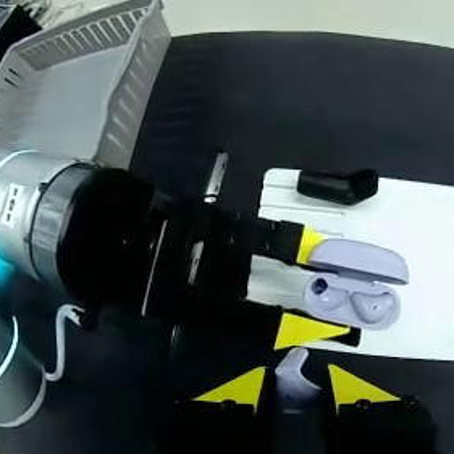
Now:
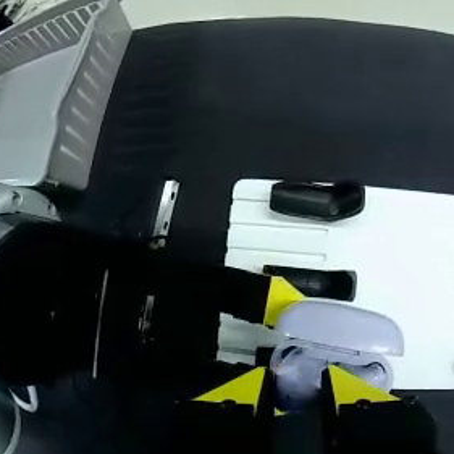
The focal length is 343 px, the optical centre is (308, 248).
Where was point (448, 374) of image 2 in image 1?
[450, 344]
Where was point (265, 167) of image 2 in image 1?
[291, 160]
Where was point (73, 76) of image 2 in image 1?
[123, 72]
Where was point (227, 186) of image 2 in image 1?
[258, 174]
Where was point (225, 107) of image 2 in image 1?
[257, 107]
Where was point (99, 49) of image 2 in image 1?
[144, 51]
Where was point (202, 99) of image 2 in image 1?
[237, 100]
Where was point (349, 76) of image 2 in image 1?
[366, 84]
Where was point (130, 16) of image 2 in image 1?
[169, 24]
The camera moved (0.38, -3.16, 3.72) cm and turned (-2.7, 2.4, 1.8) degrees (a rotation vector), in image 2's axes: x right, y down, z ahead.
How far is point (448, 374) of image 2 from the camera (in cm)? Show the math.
In image 1: (450, 344)
Lens distortion: too large to triangulate
Depth ≈ 24.4 cm
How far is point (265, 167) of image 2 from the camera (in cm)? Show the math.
In image 1: (291, 160)
Lens distortion: small
Without the rotation = (291, 160) rotated by (2.7, -2.4, -1.8) degrees = (273, 143)
Shift in y = 143 − 167 = -24 px
Pixels from centre = 143 − 248 = -105 px
Depth = (focal length × move down − pixels from centre × move ahead) / shift = (343 × (-3.16) − (-105) × 3.72) / (-24) = (-1083.88 − (-390.6)) / (-24) = -693.28 / (-24) = 28.9 cm
